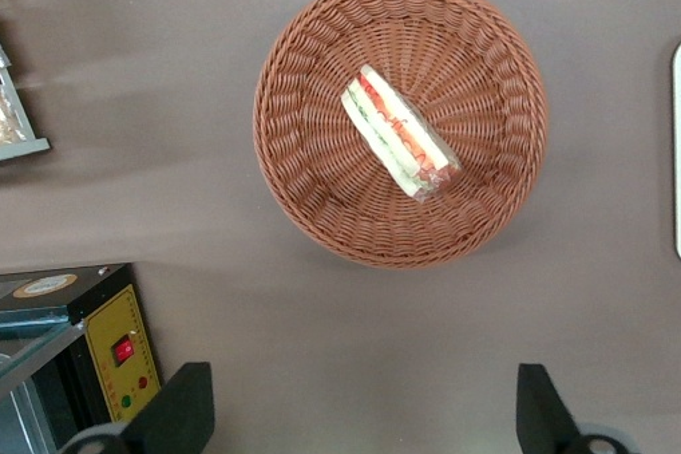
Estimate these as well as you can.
Before approaching the sandwich at column 398, row 135, the arm must first move 0.5 centimeters right and 6.3 centimeters up.
To be level with the sandwich at column 398, row 135, the gripper must still advance 32.5 centimeters.
